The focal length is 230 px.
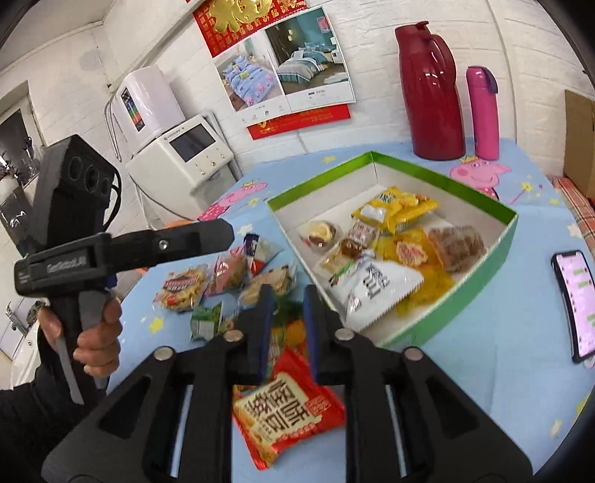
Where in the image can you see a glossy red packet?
(286,412)

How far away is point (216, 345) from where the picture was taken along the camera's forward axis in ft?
0.235

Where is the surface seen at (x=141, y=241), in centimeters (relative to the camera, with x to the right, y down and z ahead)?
(-7.2, 0.4, 9.6)

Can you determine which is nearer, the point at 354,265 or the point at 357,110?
the point at 354,265

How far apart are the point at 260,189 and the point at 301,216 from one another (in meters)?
0.255

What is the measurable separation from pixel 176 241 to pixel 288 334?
0.165 meters

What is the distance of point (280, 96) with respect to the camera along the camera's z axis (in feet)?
1.884

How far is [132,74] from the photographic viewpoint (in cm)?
49.5

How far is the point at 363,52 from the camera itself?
0.408 meters

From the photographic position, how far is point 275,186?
0.584 m

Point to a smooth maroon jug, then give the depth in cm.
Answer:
(431, 88), 31.0 cm

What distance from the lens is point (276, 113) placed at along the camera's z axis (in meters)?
0.620

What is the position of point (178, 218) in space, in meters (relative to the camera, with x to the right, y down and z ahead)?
(-0.461, -0.063, 0.891)

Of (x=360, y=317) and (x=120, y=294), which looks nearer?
(x=360, y=317)

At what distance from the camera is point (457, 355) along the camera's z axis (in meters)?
0.139

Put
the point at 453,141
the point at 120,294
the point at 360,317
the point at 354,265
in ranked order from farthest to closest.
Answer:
the point at 120,294 → the point at 453,141 → the point at 354,265 → the point at 360,317

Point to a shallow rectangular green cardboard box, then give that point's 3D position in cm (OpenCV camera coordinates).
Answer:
(446, 319), at (13.9, 7.5, 15.4)

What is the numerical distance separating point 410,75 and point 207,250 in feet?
1.597

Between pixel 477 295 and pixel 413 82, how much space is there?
0.408m

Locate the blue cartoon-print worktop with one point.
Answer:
(465, 371)

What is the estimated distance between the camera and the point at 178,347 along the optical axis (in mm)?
271
